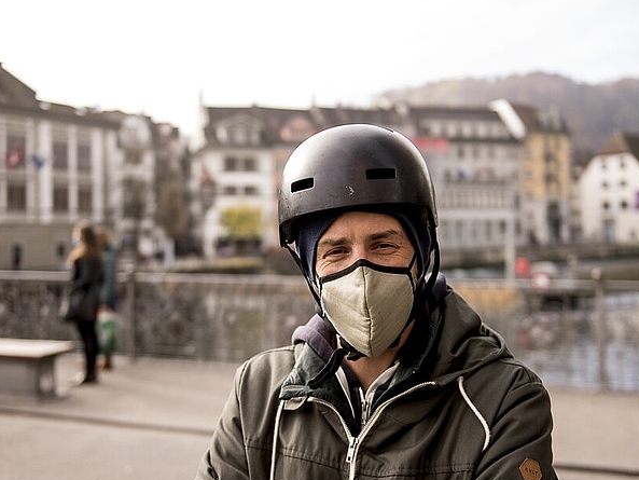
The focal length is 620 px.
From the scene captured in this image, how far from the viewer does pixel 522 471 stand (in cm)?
116

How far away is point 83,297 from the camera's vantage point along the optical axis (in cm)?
651

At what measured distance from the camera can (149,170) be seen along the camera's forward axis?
24241mm

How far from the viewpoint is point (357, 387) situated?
1432 millimetres

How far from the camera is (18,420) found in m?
5.30

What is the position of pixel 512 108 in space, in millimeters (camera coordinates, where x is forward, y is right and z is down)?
(45325, 14221, -9689)

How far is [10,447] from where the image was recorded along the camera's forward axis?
15.0ft

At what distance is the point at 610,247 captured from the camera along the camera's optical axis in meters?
24.2

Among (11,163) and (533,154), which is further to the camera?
(533,154)

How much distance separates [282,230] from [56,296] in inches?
312

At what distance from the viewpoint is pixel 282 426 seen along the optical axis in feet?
4.53

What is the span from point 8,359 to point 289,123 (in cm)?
4013

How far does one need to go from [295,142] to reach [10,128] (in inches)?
1200

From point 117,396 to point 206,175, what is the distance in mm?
37514

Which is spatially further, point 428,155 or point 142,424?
point 428,155

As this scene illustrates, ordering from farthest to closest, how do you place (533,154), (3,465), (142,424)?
(533,154) → (142,424) → (3,465)

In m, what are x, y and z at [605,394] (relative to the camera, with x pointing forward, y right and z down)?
(5.93, 2.78, 1.50)

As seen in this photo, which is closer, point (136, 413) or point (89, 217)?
point (136, 413)

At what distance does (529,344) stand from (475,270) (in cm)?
3149

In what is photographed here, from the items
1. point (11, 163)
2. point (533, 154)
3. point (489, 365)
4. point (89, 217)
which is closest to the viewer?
point (489, 365)

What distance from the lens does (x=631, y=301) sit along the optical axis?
6.77 meters

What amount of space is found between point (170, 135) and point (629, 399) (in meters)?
28.9

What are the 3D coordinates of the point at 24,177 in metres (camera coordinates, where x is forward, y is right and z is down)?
(12.59, -5.94, -1.26)
